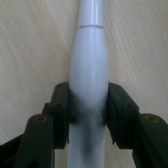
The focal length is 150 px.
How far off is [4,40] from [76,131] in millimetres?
77

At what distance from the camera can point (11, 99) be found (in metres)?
0.109

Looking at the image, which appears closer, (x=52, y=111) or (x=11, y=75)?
(x=52, y=111)

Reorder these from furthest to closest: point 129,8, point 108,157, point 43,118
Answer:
point 108,157, point 129,8, point 43,118

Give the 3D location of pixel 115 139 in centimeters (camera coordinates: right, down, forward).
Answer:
(1.6, 2.8, 7.9)

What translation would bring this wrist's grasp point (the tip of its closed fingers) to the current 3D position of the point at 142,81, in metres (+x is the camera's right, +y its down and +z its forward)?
(0.042, -0.008, 0.000)

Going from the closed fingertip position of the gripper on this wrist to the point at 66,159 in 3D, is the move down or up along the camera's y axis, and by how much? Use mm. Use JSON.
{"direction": "down", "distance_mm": 52}

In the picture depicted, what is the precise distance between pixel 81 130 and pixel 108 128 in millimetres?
16

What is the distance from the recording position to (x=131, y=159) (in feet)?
0.416

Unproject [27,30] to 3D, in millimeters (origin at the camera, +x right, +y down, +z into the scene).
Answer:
(-38, -36, 100)

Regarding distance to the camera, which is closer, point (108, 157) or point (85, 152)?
point (85, 152)

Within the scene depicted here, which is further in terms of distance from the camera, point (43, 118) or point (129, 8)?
point (129, 8)

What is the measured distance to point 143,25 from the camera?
0.343 ft

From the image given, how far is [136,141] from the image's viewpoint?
7.3 centimetres

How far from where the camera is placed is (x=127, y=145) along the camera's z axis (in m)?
0.077

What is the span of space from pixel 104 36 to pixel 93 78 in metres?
0.030

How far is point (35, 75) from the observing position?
0.107 metres

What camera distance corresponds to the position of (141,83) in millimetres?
113

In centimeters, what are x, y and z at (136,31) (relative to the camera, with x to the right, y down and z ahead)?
(3.5, -3.5, 10.5)

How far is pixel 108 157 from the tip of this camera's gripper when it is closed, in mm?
58

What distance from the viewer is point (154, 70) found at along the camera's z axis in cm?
11.2

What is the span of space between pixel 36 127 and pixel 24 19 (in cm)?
7.4

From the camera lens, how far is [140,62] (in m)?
0.110

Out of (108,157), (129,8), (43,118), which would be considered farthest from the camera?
(108,157)

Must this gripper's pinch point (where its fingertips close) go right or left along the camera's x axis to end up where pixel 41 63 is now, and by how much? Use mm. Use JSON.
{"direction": "left", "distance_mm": 30}

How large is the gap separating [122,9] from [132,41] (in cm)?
2.2

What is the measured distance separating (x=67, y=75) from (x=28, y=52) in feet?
0.103
